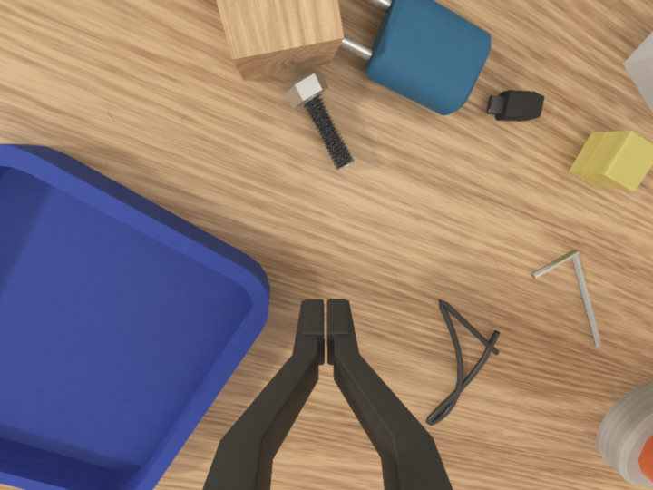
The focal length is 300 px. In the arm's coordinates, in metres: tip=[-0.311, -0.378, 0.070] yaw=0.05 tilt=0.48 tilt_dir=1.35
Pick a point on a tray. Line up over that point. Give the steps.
Tray: at (109, 326)
Where the gripper would land: (313, 271)
Gap right in the picture ≈ -0.104 m
Gap up in the picture ≈ -0.021 m
Picture right, in the arm's axes = (cos(yaw), sin(yaw)) = (cos(0.05), sin(0.05)) = (0.999, 0.050)
Picture up, in the arm's axes = (-sin(yaw), cos(yaw)) = (-0.050, 0.999)
Move = gap right · picture right + gap up · picture up = -0.104 · (0.999, 0.050) + (-0.021) · (-0.050, 0.999) = (-0.103, -0.026) m
New position = tip + move = (-0.311, -0.378) + (-0.103, -0.026) = (-0.414, -0.404) m
Distance to move = √((-0.103)² + (-0.026)²) = 0.106 m
Lined up already (within 0.02 m)? 0.106 ≥ 0.02, so no
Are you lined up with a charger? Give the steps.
Charger: at (424, 53)
Where the gripper would land: (313, 271)
Gap right in the picture ≈ 0.045 m
Gap up in the picture ≈ 0.099 m
Picture right, in the arm's axes = (cos(yaw), sin(yaw)) = (cos(0.05), sin(0.05)) = (0.999, 0.050)
Picture up, in the arm's axes = (-sin(yaw), cos(yaw)) = (-0.050, 0.999)
Move = gap right · picture right + gap up · picture up = 0.045 · (0.999, 0.050) + 0.099 · (-0.050, 0.999) = (0.040, 0.101) m
New position = tip + move = (-0.311, -0.378) + (0.040, 0.101) = (-0.271, -0.277) m
Distance to move = √(0.040² + 0.101²) = 0.109 m
Lined up (within 0.02 m)? 0.109 ≥ 0.02, so no
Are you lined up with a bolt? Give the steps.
Bolt: at (311, 100)
Where the gripper would land: (313, 271)
Gap right in the picture ≈ 0.000 m
Gap up in the picture ≈ 0.083 m
Picture right, in the arm's axes = (cos(yaw), sin(yaw)) = (cos(0.05), sin(0.05)) = (0.999, 0.050)
Picture up, in the arm's axes = (-sin(yaw), cos(yaw)) = (-0.050, 0.999)
Move = gap right · picture right + gap up · picture up = 0.000 · (0.999, 0.050) + 0.083 · (-0.050, 0.999) = (-0.004, 0.083) m
New position = tip + move = (-0.311, -0.378) + (-0.004, 0.083) = (-0.315, -0.295) m
Distance to move = √((-0.004)² + 0.083²) = 0.083 m
Lined up (within 0.02 m)? 0.083 ≥ 0.02, so no
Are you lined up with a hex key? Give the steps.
Hex key: at (581, 285)
Where the gripper would land: (313, 271)
Gap right in the picture ≈ 0.168 m
Gap up in the picture ≈ -0.019 m
Picture right, in the arm's axes = (cos(yaw), sin(yaw)) = (cos(0.05), sin(0.05)) = (0.999, 0.050)
Picture up, in the arm's axes = (-sin(yaw), cos(yaw)) = (-0.050, 0.999)
Move = gap right · picture right + gap up · picture up = 0.168 · (0.999, 0.050) + (-0.019) · (-0.050, 0.999) = (0.169, -0.011) m
New position = tip + move = (-0.311, -0.378) + (0.169, -0.011) = (-0.142, -0.389) m
Distance to move = √(0.169² + (-0.011)²) = 0.169 m
Lined up (within 0.02 m)? 0.169 ≥ 0.02, so no
